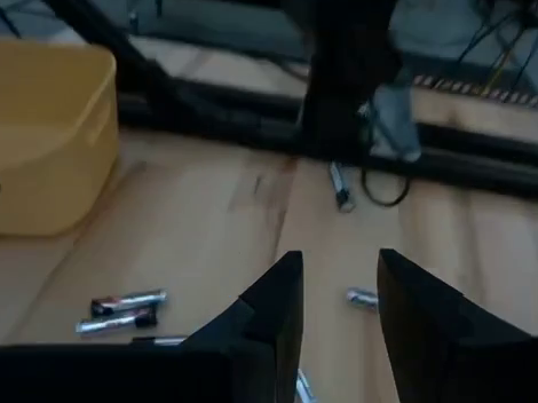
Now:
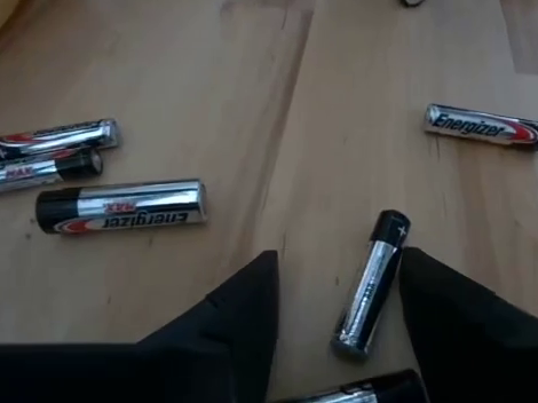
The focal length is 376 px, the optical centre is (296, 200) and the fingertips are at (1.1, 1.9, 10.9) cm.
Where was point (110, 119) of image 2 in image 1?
[164, 289]
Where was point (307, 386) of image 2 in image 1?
out of view
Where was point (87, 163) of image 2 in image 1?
[153, 318]
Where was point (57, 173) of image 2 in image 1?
[135, 324]
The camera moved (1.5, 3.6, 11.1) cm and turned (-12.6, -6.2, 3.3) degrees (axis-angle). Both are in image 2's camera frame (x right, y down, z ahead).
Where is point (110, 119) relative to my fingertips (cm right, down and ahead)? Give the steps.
In image 1: (164, 289)
Lens distortion: small
With the camera's turn undone = (164, 289) rotated by (12.6, 6.2, -3.3) degrees = (214, 209)
Parallax in x = 214 - 110 = 104 px
Pixels from centre = 214 - 296 = -82 px
Depth = (focal length × move right - pixels from centre × move ahead) / parallax = (376 × 1.5 - (-82) × 11.1) / 104 = (564 - (-910.2)) / 104 = 1474.2 / 104 = 14.2 cm
Right of the camera = (x - centre x) × depth / focal length = (110 - 296) × 14.2 / 376 = -7.0 cm
Down from the camera = (y - centre y) × depth / focal length = (119 - 200) × 14.2 / 376 = -3.1 cm
From the fingertips = (right, down, depth) - fingertips = (-7.0, -3.1, 14.2) - (1.1, 1.9, 10.9) = (-8.1, -5.0, 3.3) cm
Is that point where the fingertips would close? no
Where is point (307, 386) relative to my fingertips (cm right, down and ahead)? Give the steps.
In image 1: out of view, so can't triangulate
Estimated depth ≈ 9.6 cm
Right of the camera = (x - centre x) × depth / focal length = (307 - 296) × 9.6 / 376 = 0.3 cm
Down from the camera = (y - centre y) × depth / focal length = (386 - 200) × 9.6 / 376 = 4.7 cm
From the fingertips = (right, down, depth) - fingertips = (0.3, 4.7, 9.6) - (1.1, 1.9, 10.9) = (-0.8, 2.8, -1.3) cm
Is that point where the fingertips would close? no
